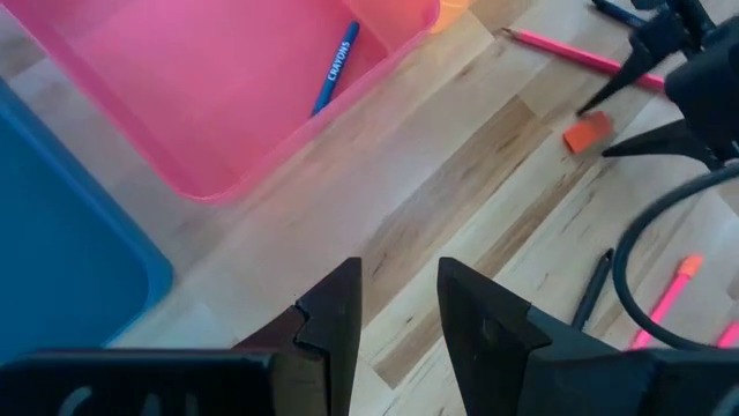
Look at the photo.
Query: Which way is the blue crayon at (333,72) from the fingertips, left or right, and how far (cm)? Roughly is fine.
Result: 4 centimeters to the left
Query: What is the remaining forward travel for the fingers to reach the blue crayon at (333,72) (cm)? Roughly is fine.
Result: about 18 centimeters
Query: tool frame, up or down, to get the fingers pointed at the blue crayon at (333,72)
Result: up
